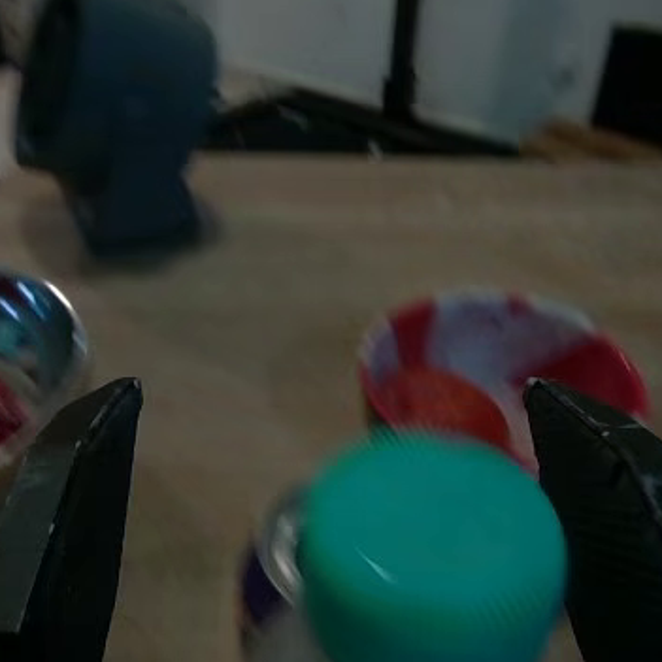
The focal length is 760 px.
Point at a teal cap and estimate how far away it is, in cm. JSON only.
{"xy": [430, 549], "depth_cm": 7.9}
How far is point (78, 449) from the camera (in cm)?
8.1
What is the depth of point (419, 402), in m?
0.35
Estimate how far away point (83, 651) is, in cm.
7.7
